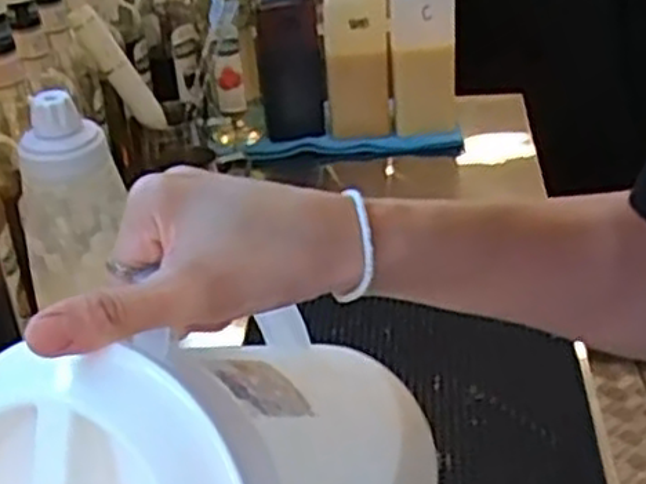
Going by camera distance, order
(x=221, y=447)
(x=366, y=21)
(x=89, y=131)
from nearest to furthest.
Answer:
(x=221, y=447) < (x=89, y=131) < (x=366, y=21)

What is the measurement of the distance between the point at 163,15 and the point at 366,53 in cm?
27.0

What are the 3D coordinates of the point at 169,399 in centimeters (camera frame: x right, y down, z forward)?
(-5.5, 5.6, 31.6)

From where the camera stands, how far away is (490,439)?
726 mm

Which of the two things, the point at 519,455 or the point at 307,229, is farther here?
the point at 519,455

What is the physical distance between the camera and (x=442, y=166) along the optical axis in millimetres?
1164

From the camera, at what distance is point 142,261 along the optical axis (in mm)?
354

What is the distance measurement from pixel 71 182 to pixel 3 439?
1.223ft

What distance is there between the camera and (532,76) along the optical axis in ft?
7.141

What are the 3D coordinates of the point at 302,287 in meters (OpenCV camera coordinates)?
(-0.008, 0.017, 0.344)

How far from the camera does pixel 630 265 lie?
0.399m

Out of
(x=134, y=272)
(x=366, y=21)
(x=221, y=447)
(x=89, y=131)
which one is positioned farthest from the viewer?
(x=366, y=21)

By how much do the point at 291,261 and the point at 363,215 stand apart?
0.120 ft

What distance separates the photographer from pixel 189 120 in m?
1.066

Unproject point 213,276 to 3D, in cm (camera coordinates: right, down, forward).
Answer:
(-4.0, 1.3, 32.9)

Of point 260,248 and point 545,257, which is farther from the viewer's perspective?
point 545,257

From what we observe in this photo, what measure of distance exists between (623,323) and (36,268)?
1.578 ft

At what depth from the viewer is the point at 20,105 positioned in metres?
0.827

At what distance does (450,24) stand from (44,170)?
0.606m

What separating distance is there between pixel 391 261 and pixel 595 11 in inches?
77.79

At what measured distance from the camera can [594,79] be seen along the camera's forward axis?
7.166 ft

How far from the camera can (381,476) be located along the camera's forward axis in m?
0.424

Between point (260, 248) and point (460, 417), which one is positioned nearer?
point (260, 248)
